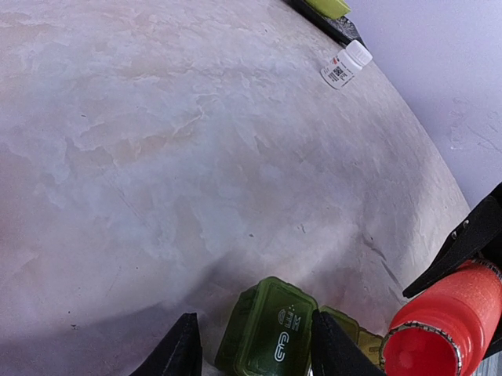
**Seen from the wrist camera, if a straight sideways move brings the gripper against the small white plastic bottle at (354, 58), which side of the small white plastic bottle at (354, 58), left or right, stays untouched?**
Right

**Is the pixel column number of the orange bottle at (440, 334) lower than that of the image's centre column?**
No

